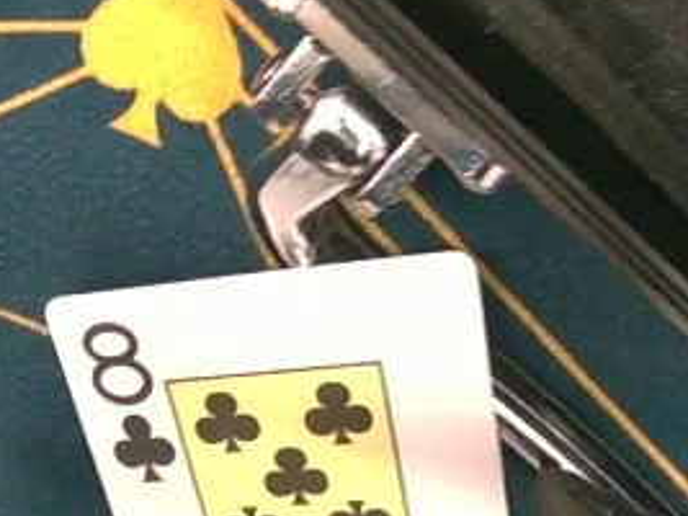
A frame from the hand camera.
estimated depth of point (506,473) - 0.158 m
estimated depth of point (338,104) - 0.109 m
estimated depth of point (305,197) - 0.123 m
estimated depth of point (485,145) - 0.107 m
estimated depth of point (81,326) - 0.144 m
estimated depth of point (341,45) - 0.105 m
